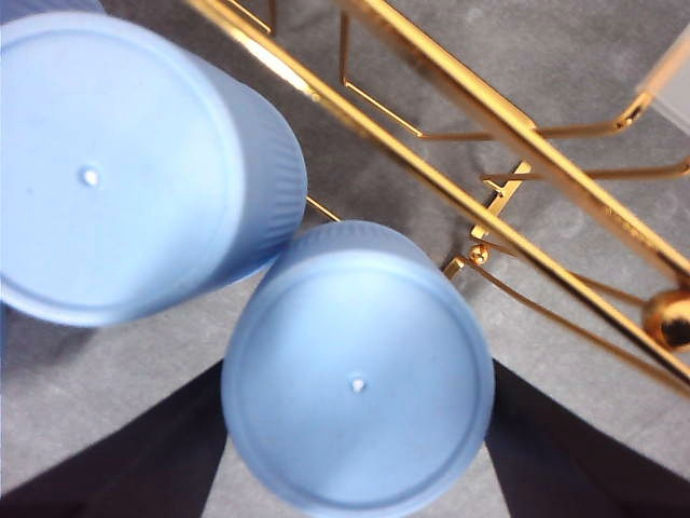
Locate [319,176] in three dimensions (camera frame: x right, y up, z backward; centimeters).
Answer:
(-1.6, 3.8, -23.0)

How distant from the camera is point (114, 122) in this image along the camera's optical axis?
0.277 feet

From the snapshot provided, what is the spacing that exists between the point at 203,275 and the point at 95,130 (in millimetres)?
31

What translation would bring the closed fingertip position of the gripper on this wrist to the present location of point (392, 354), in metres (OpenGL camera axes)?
(0.007, 0.010, 0.024)

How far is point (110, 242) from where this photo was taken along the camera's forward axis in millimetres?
88

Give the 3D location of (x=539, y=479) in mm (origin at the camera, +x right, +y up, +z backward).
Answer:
(33, -40, -88)

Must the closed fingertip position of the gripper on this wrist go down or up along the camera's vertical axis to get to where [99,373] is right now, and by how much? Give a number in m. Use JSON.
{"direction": "down", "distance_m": 0.029}

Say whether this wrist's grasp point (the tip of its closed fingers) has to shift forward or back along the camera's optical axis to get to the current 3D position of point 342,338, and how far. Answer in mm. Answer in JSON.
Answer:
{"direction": "back", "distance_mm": 25}

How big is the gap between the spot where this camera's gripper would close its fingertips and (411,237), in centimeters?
12.4

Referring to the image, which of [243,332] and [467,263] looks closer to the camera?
[243,332]

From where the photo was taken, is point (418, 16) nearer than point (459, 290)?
Yes

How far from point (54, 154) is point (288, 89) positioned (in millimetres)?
152

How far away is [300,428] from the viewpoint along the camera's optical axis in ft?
0.326

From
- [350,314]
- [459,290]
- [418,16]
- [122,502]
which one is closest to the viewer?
[122,502]

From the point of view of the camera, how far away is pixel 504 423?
0.101 metres

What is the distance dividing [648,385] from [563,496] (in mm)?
219

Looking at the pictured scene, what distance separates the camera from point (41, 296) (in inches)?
3.47

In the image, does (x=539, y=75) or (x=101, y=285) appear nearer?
(x=101, y=285)

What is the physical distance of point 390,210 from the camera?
23.5cm

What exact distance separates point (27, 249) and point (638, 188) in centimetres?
25.2

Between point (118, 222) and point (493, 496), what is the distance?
0.255 m

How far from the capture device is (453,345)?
9.9 cm

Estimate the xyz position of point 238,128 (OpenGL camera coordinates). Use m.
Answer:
(-0.021, 0.024, -0.090)

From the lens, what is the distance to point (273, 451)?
0.326 ft

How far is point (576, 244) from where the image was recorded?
0.797 ft

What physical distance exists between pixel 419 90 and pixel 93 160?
0.561 feet

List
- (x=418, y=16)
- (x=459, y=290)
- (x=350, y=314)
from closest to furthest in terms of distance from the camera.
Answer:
1. (x=350, y=314)
2. (x=418, y=16)
3. (x=459, y=290)
